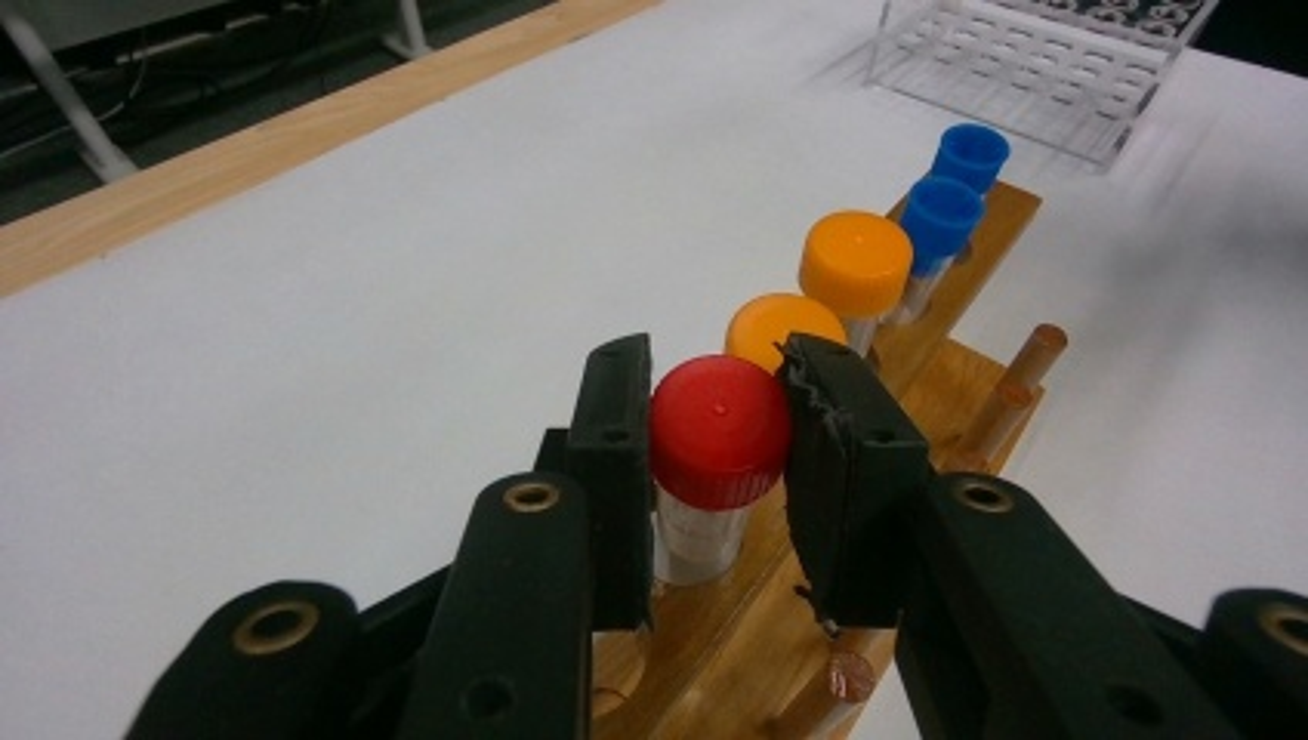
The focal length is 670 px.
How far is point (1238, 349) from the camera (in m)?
0.285
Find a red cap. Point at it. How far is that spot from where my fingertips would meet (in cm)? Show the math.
Where the fingertips would meet: pixel (711, 415), depth: about 11.4 cm
Red cap: pixel (720, 414), depth: about 8.8 cm
Ahead = object depth - fingertip depth = 8.8 - 11.4 = -2.6 cm
Right of the fingertips: about -0.1 cm
Down from the fingertips: about -0.2 cm
Straight-line distance = sqrt(ahead^2 + right^2 + down^2) = sqrt((-2.6)^2 + (-0.1)^2 + (-0.2)^2) = 2.6 cm
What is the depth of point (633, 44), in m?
0.469
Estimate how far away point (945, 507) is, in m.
0.068
